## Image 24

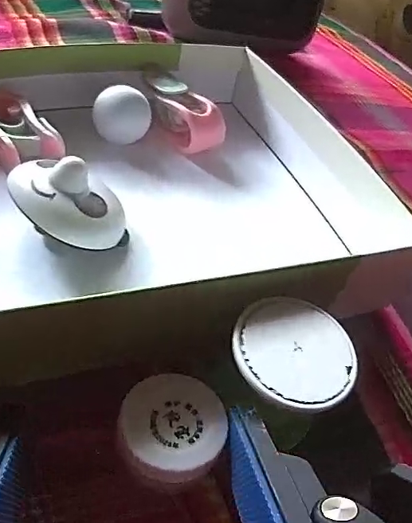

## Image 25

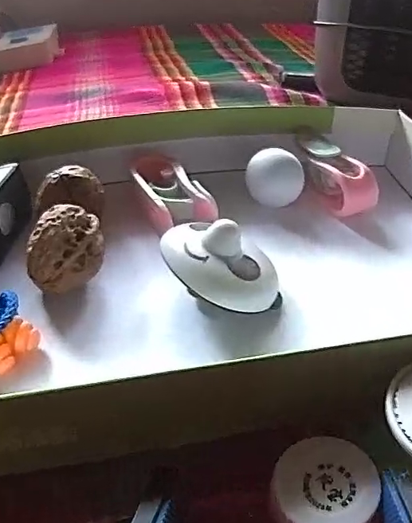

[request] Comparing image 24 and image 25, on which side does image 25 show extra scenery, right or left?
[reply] left
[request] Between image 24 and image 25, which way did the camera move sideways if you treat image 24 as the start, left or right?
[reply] left
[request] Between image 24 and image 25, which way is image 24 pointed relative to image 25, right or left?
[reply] right
